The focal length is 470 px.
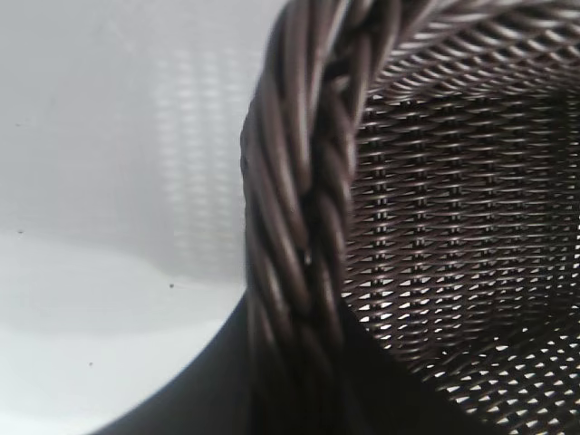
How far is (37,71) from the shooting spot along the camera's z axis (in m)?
0.209

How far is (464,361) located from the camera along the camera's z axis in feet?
0.822

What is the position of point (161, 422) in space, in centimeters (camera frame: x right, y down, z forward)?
(-1.8, 2.8, 6.2)

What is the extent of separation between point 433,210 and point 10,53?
211 mm

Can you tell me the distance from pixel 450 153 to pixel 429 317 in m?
0.087

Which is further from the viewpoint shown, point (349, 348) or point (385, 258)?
point (385, 258)

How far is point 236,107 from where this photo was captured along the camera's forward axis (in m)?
0.237

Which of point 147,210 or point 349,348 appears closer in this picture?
point 349,348

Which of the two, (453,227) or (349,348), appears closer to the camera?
(349,348)

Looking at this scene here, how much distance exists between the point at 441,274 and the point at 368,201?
2.33 inches

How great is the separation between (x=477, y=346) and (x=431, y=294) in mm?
41

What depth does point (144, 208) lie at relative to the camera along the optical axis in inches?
9.22

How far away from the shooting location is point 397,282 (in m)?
0.244

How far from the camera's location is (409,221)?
243 mm

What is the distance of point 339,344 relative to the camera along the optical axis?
88mm

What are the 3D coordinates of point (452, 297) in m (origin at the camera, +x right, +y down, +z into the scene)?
(0.084, 0.050, 0.252)

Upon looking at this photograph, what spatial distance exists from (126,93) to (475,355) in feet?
0.733

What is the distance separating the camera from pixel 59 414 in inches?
9.63

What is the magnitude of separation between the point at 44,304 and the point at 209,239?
85 mm

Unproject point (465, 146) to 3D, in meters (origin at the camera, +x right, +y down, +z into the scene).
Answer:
(0.089, -0.031, 0.246)

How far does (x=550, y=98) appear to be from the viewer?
0.245 m
